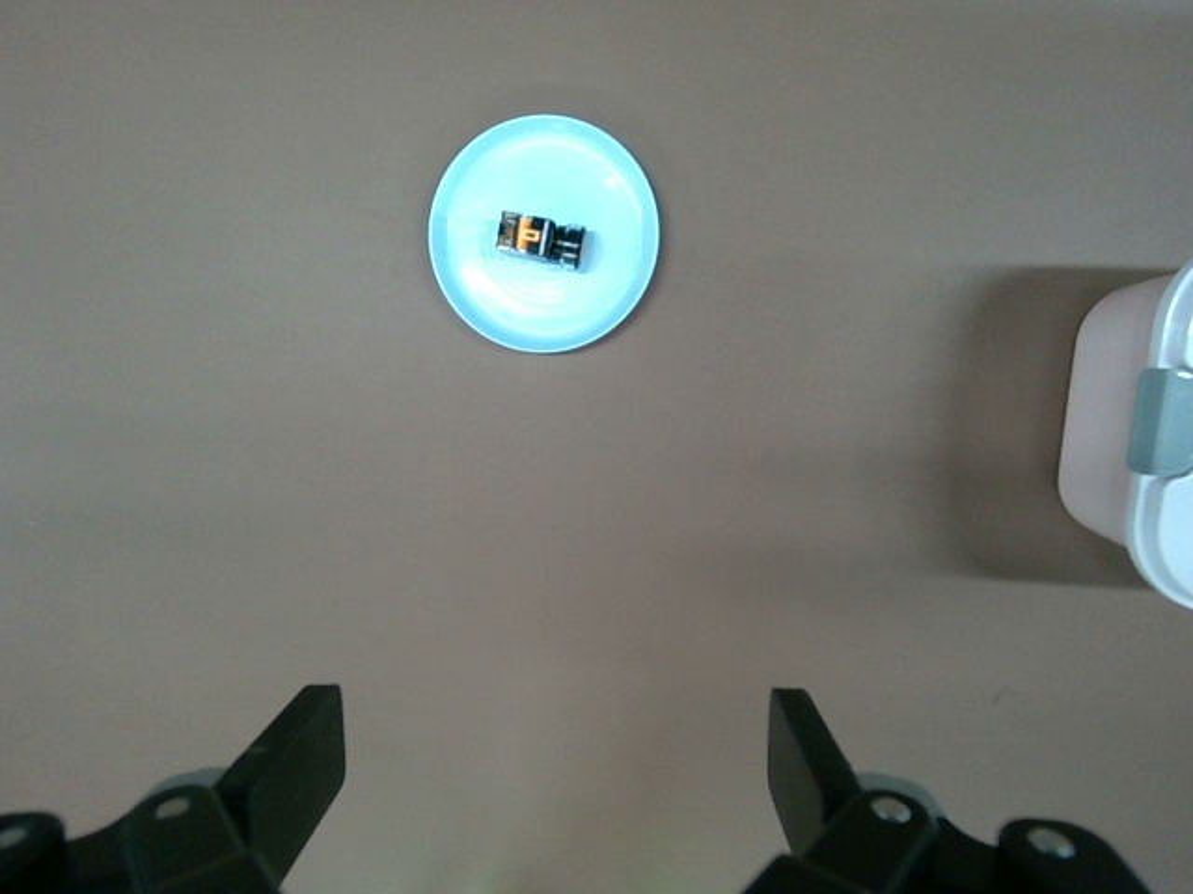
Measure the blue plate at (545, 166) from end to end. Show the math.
Real size ≈ 18.5 cm
Edge pixels: (544, 116), (544, 352)
Size in pixels = 352 - 116 = 236 px
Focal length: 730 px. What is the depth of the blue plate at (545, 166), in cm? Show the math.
Distance = focal length · real size / size in pixels = 730 · 18.5 / 236 = 57.2 cm
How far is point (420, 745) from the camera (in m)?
0.663
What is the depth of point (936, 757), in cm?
63.0
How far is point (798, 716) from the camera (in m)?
0.134
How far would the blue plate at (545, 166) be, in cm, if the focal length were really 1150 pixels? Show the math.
Distance = focal length · real size / size in pixels = 1150 · 18.5 / 236 = 90.1 cm
